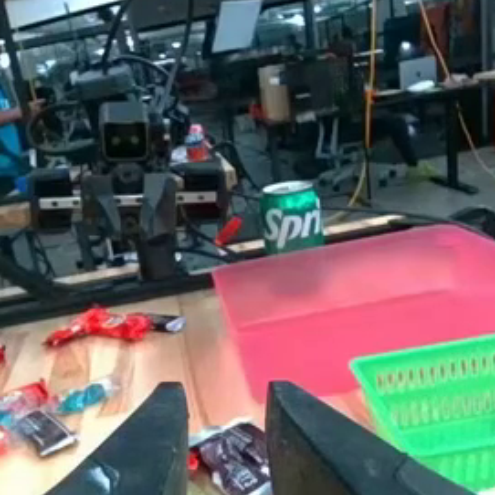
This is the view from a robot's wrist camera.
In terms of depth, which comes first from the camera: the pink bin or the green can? pink bin
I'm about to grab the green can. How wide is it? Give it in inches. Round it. 2
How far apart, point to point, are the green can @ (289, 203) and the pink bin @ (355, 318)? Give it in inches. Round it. 9
